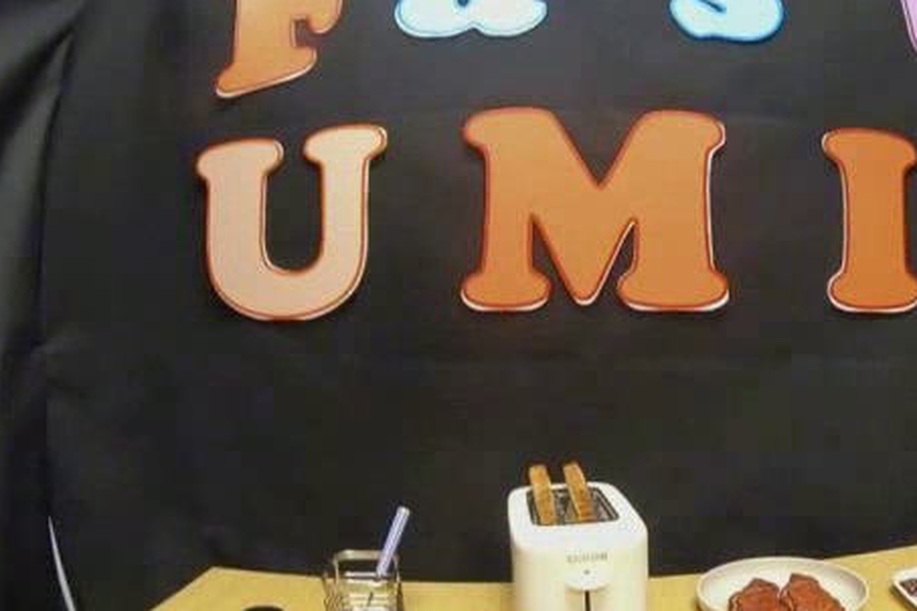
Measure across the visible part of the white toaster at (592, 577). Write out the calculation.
True size ≈ 11.6 cm
Edges: (512, 583), (649, 573)
Size in the image = √((649 − 512)² + (583 − 573)²) = 137 px
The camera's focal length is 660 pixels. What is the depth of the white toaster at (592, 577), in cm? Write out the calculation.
Depth = focal length × true size ÷ size in the image = 660 × 11.6 ÷ 137 = 55.9 cm
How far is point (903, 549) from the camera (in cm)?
78.1
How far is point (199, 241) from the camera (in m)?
0.823
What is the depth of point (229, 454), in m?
0.828
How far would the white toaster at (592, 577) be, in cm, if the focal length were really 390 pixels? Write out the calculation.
Depth = focal length × true size ÷ size in the image = 390 × 11.6 ÷ 137 = 33.0 cm
